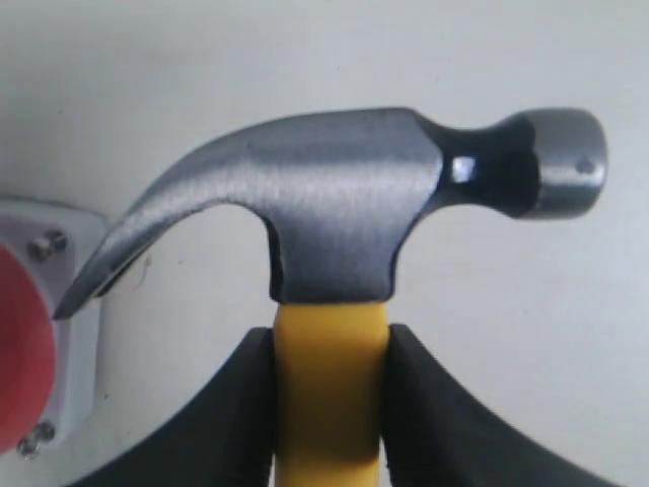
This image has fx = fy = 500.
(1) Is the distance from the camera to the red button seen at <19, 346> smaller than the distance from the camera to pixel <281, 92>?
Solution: yes
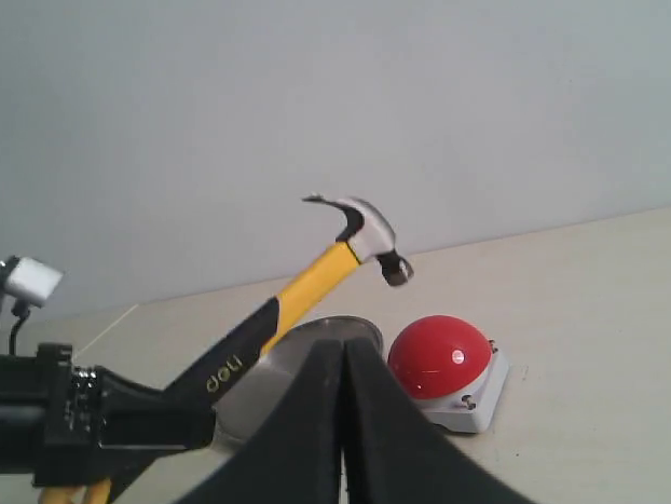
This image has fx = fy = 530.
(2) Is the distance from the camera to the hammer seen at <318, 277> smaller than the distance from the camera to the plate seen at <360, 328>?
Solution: yes
